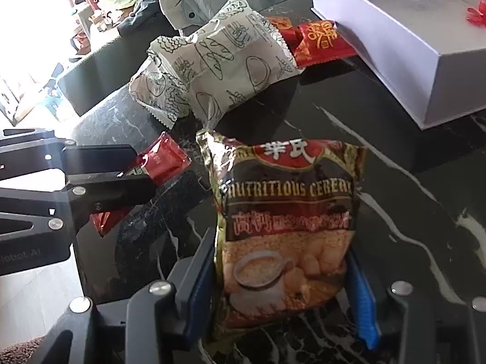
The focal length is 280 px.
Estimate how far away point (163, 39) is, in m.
0.172
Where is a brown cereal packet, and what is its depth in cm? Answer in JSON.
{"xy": [286, 200], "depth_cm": 10.0}
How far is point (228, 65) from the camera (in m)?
0.180
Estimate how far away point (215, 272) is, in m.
0.095
